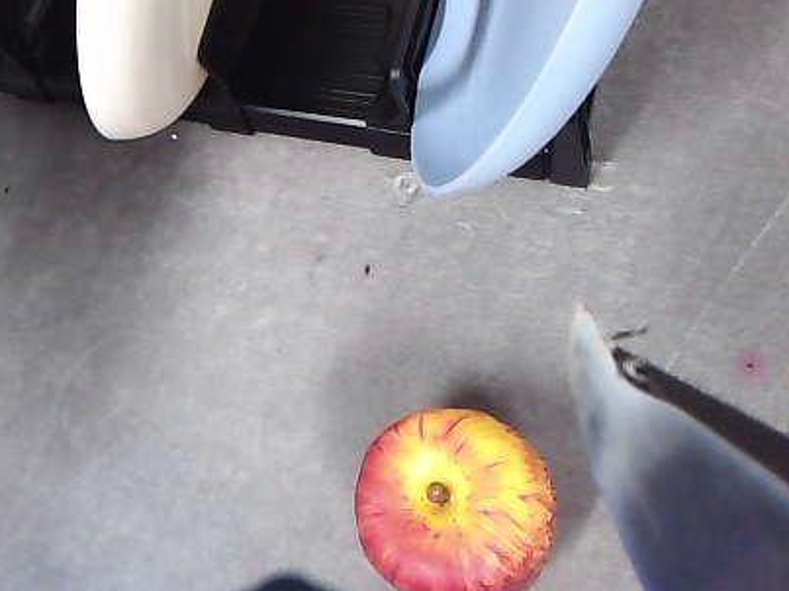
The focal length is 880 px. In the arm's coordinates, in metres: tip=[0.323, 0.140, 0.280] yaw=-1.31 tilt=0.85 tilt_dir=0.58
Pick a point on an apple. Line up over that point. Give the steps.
Apple: at (457, 494)
Where the gripper would land: (458, 484)
Gap right in the picture ≈ -0.001 m
Gap up in the picture ≈ -0.003 m
Picture right, in the arm's axes = (cos(yaw), sin(yaw)) = (cos(-1.31), sin(-1.31)) = (0.258, -0.966)
Picture up, in the arm's axes = (-sin(yaw), cos(yaw)) = (0.966, 0.258)
Move = gap right × picture right + gap up × picture up = -0.001 × (0.258, -0.966) + (-0.003) × (0.966, 0.258) = (-0.003, 0.000) m
New position = tip + move = (0.323, 0.140) + (-0.003, 0.000) = (0.320, 0.140) m
Distance to move = √((-0.003)² + 0.000²) = 0.003 m
Lined up already (within 0.02 m)? 0.003 < 0.02, so yes
